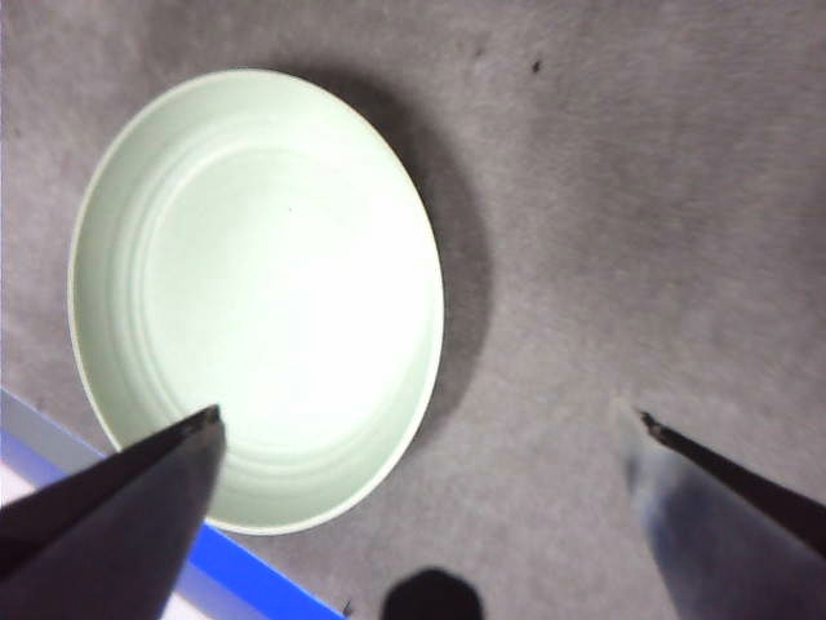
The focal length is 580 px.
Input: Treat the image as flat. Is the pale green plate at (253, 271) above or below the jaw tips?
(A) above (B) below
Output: (A)
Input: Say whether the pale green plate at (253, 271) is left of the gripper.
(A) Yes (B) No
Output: (A)
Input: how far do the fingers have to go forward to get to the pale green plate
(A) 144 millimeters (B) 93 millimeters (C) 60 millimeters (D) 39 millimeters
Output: (A)
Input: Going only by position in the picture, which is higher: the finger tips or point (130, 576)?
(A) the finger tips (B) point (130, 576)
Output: (A)
